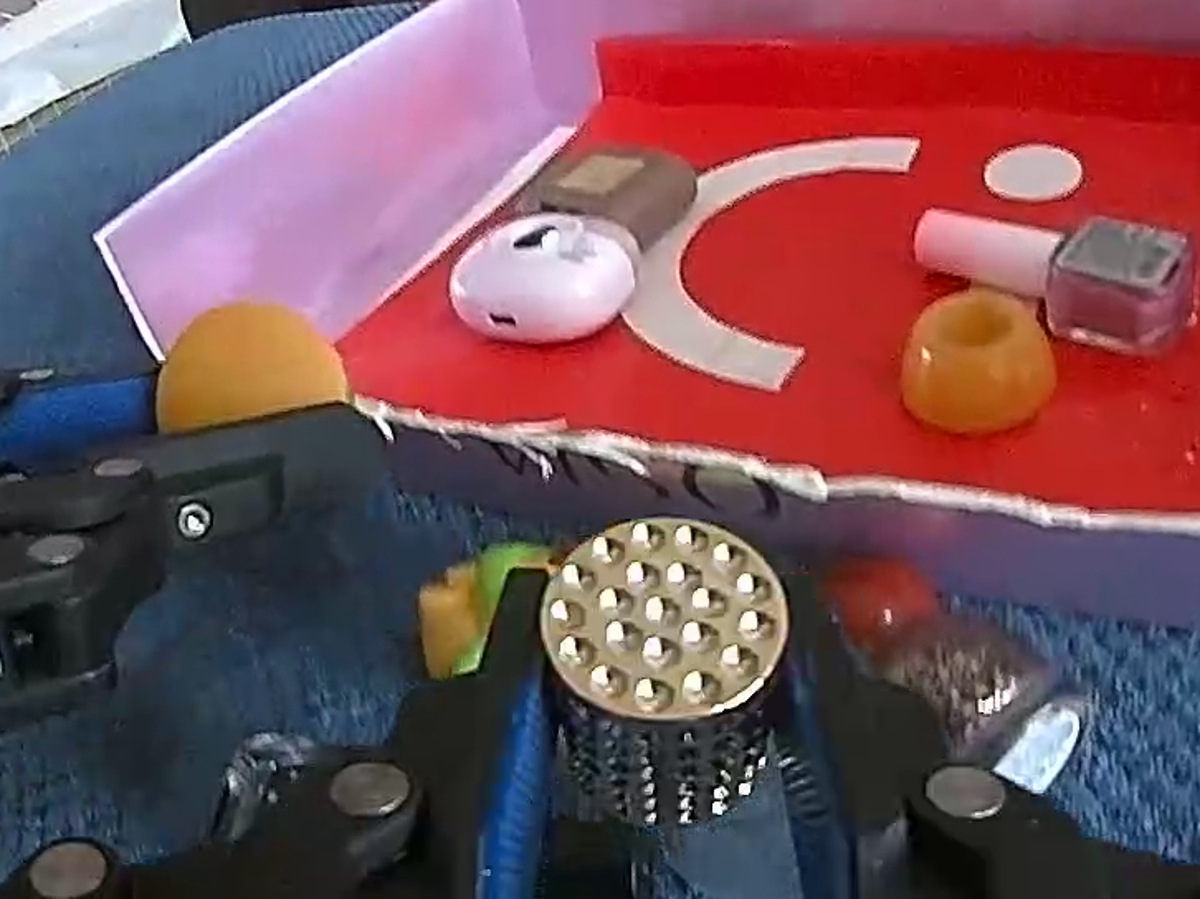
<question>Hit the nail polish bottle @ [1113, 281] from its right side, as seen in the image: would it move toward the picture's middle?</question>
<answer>yes</answer>
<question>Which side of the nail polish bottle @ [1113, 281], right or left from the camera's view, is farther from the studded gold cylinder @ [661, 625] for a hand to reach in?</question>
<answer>right</answer>
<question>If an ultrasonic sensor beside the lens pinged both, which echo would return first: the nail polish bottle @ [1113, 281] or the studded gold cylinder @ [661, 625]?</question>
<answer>the studded gold cylinder</answer>
